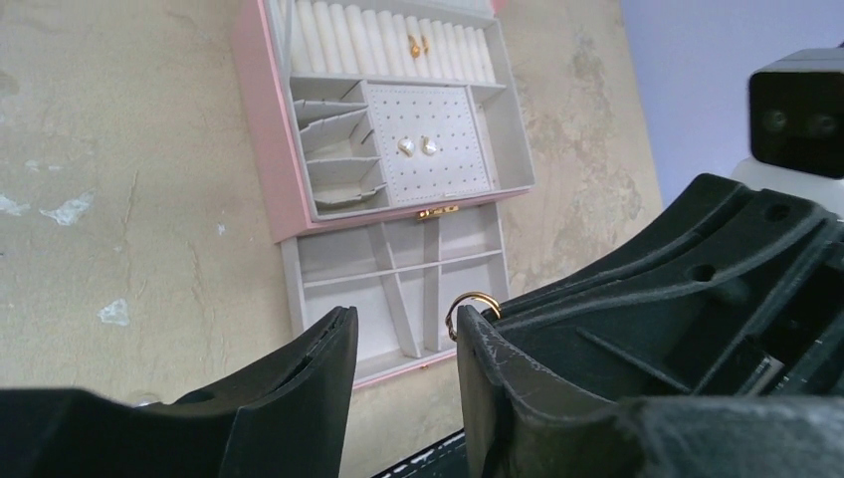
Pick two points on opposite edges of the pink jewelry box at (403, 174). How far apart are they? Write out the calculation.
Actual span ≈ 23.9 cm
Opposite edges: (265, 199), (528, 152)
Span in pixels = √((528 − 265)² + (199 − 152)²) = 267 px
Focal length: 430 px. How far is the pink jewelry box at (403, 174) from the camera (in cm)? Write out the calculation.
Distance from the camera = focal length × actual span / span in pixels = 430 × 23.9 / 267 = 38.5 cm
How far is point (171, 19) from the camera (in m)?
0.313
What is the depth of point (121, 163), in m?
0.284
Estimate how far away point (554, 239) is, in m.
0.543
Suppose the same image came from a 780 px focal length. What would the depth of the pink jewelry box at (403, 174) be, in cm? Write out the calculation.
Distance from the camera = focal length × actual span / span in pixels = 780 × 23.9 / 267 = 69.8 cm
